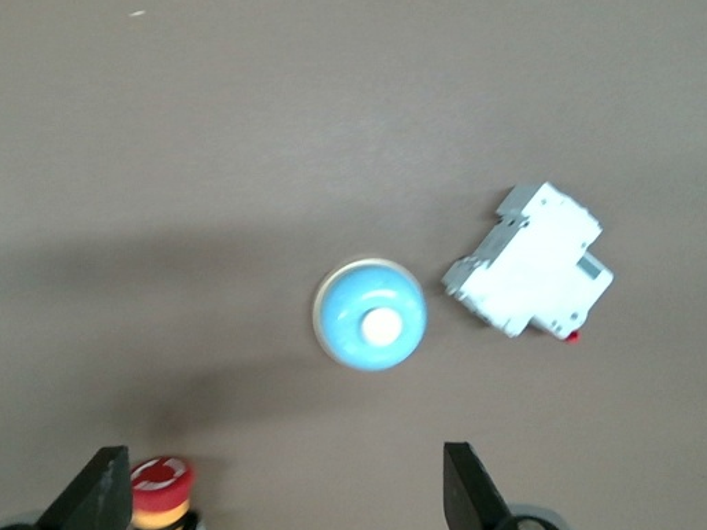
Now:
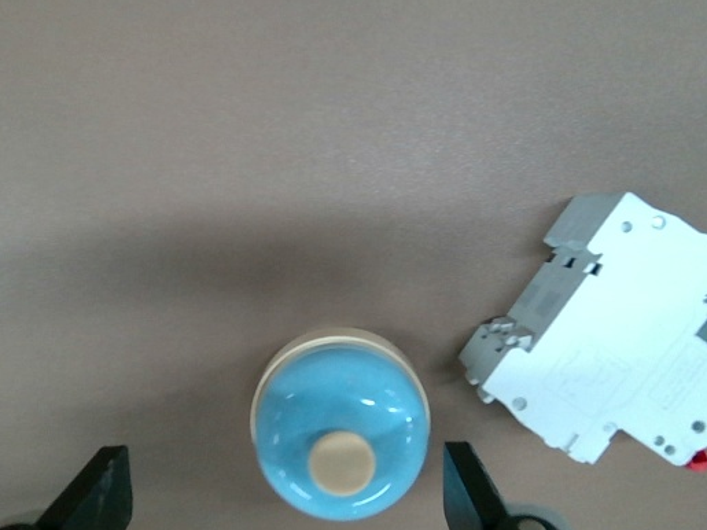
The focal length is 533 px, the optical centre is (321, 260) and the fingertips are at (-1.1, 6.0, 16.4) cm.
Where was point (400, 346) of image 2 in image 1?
[408, 269]
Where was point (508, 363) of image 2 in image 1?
[474, 276]
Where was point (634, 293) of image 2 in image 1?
[545, 239]
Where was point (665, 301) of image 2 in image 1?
[561, 244]
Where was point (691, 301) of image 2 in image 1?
[574, 245]
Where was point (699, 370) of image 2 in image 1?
[576, 284]
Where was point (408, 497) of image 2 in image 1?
[416, 356]
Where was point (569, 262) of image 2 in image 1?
[510, 223]
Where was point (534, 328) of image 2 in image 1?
[489, 257]
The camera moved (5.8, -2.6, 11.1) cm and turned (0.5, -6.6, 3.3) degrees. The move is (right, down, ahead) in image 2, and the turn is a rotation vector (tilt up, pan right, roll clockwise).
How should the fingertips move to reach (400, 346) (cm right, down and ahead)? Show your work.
Match in image 1: (408, 269)
Lens distortion: small
With the camera's turn undone = (408, 269) rotated by (-0.5, 6.6, -3.3) degrees = (473, 267)
Parallax in y = 267 - 346 = -79 px
Pixels from centre = 267 - 260 = 7 px
Depth = (focal length · move down - pixels from centre · move ahead) / parallax = (533 · (-2.6) - 7 · 11.1) / (-79) = (-1385.8 - 77.7) / (-79) = -1463.5 / (-79) = 18.5 cm
Right of the camera = (x - centre x) · depth / focal length = (400 - 321) · 18.5 / 533 = 2.7 cm
Down from the camera = (y - centre y) · depth / focal length = (346 - 260) · 18.5 / 533 = 3.0 cm
Offset = (right, down, depth) - fingertips = (2.7, 3.0, 18.5) - (-1.1, 6.0, 16.4) = (3.8, -3.0, 2.1) cm
Between the fingers? no
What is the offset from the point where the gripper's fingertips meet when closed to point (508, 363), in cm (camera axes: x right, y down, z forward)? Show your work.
Match in image 1: (474, 276)
Lens distortion: small
With the camera's turn undone = (474, 276) rotated by (-0.5, 6.6, -3.3) degrees = (544, 270)
Parallax in y = 270 - 363 = -93 px
Pixels from centre = 270 - 260 = 10 px
Depth = (focal length · move down - pixels from centre · move ahead) / parallax = (533 · (-2.6) - 10 · 11.1) / (-93) = (-1385.8 - 111) / (-93) = -1496.8 / (-93) = 16.1 cm
Right of the camera = (x - centre x) · depth / focal length = (508 - 321) · 16.1 / 533 = 5.6 cm
Down from the camera = (y - centre y) · depth / focal length = (363 - 260) · 16.1 / 533 = 3.1 cm
Offset = (right, down, depth) - fingertips = (5.6, 3.1, 16.1) - (-1.1, 6.0, 16.4) = (6.7, -2.9, -0.3) cm
Between the fingers? no
